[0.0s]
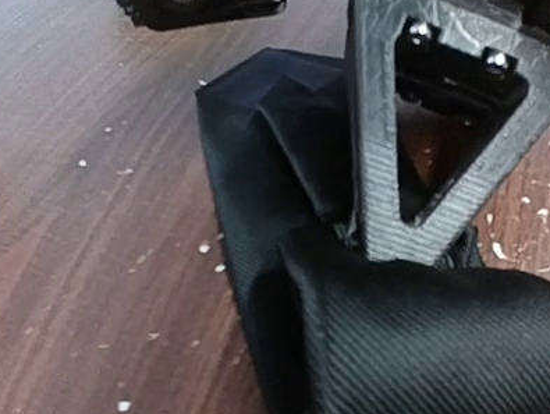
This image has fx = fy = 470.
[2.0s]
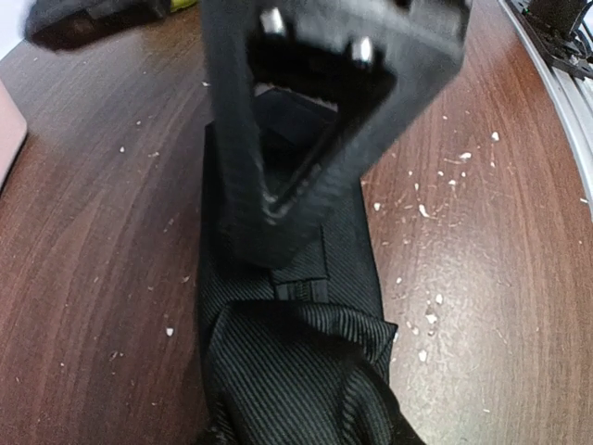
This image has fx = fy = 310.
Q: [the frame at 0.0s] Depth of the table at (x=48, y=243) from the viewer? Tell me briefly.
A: The depth of the table at (x=48, y=243) is 15.9 centimetres.
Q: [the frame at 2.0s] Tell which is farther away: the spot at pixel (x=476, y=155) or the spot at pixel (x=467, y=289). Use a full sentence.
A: Comparing the spot at pixel (x=476, y=155) with the spot at pixel (x=467, y=289), the object at greater depth is the spot at pixel (x=476, y=155).
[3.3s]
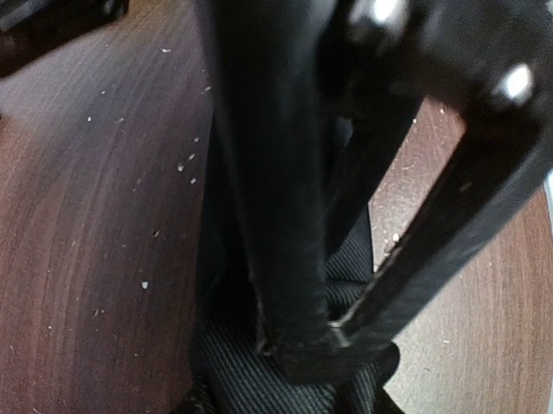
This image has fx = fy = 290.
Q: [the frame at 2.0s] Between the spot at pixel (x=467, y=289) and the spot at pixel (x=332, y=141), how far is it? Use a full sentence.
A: A straight line from the spot at pixel (x=332, y=141) to the spot at pixel (x=467, y=289) would be 8.6 centimetres long.
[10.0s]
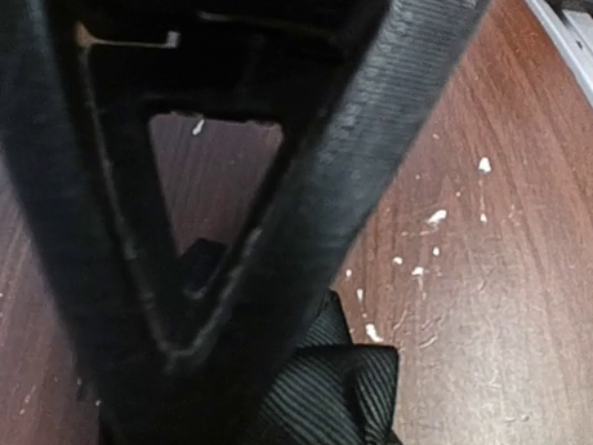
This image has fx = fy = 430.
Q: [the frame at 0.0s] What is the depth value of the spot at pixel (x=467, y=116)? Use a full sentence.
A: The spot at pixel (x=467, y=116) has a depth from the camera of 13.9 centimetres.
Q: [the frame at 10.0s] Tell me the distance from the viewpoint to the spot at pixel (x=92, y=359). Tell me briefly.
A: The depth of the spot at pixel (x=92, y=359) is 4.7 centimetres.
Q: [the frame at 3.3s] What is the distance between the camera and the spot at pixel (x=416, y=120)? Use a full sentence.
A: The picture puts the spot at pixel (x=416, y=120) at a depth of 13.8 centimetres.
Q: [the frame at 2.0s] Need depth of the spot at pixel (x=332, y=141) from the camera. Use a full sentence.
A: The spot at pixel (x=332, y=141) is at a depth of 7.3 centimetres.
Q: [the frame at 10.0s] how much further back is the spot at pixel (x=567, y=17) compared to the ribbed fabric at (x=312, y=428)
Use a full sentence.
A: Taking the ribbed fabric at (x=312, y=428) as the reference, the spot at pixel (x=567, y=17) is farther away by 15.0 centimetres.
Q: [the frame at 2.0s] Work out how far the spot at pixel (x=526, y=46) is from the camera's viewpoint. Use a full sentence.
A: Relative to the camera, the spot at pixel (x=526, y=46) sits at a depth of 21.8 centimetres.
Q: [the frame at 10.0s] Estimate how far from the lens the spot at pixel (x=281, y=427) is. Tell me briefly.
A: The depth of the spot at pixel (x=281, y=427) is 6.5 centimetres.
